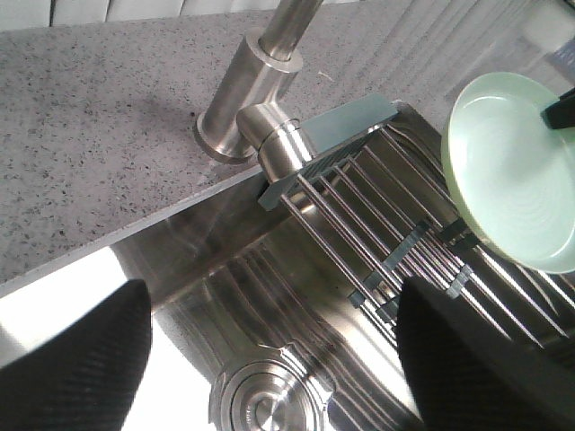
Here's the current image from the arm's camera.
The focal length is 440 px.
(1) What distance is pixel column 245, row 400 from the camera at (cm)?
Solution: 47.3 centimeters or so.
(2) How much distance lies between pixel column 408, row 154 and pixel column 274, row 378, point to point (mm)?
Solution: Close to 319 millimeters.
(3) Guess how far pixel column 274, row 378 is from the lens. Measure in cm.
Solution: It's 50.3 centimeters away.
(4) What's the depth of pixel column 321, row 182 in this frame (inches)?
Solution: That's 19.8 inches.
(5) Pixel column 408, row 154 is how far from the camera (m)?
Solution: About 0.569 meters.
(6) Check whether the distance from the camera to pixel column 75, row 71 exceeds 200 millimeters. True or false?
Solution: True
